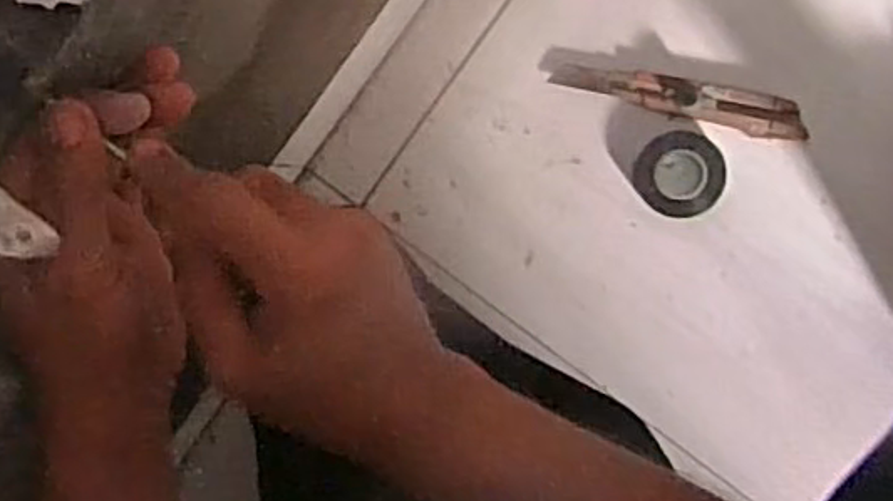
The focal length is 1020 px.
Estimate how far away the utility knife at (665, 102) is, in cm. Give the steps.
Edges: (549, 75), (805, 125)
True size across the view ≈ 20.3 cm
Size in pixels = sqrt((805 - 549)^2 + (125 - 75)^2) = 261 px
Distance = focal length * true size / size in pixels = 1020 * 20.3 / 261 = 79.3 cm
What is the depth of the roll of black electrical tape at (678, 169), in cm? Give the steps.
Edges: (629, 175), (726, 175)
True size across the view ≈ 7.6 cm
Size in pixels = 726 - 629 = 97 px
Distance = focal length * true size / size in pixels = 1020 * 7.6 / 97 = 79.9 cm
